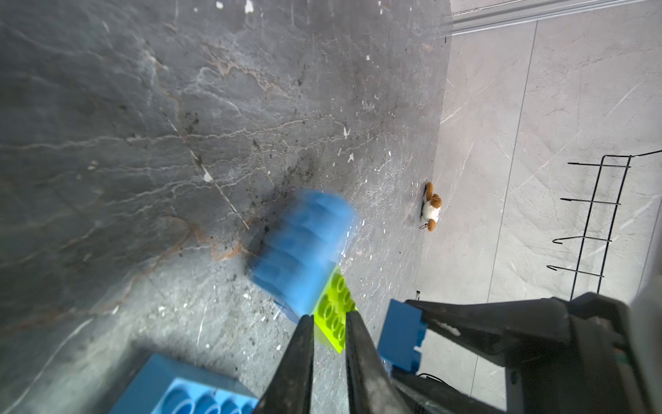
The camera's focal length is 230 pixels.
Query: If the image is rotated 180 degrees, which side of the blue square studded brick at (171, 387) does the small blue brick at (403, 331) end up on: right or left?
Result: left
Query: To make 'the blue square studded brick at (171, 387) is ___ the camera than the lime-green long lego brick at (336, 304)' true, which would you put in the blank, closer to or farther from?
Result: closer to
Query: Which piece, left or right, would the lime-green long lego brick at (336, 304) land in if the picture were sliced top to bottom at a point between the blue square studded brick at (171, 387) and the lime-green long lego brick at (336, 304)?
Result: right
